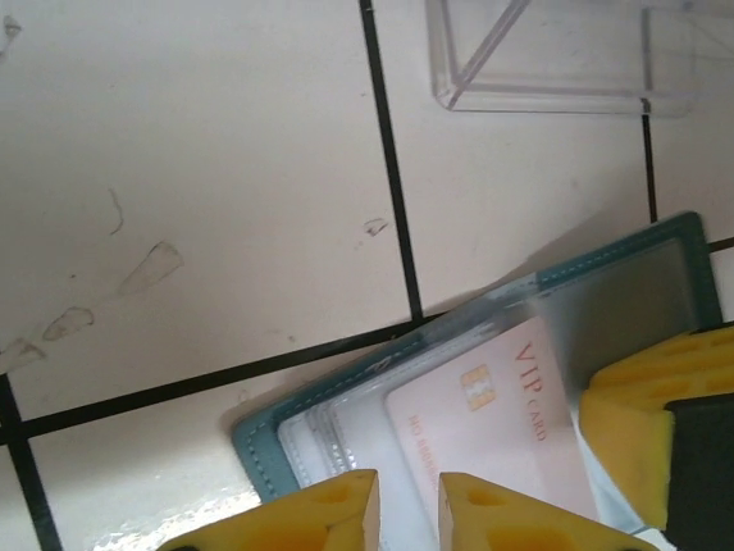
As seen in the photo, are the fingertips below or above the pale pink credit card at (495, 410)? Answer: below
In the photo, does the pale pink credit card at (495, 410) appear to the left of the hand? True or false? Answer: false
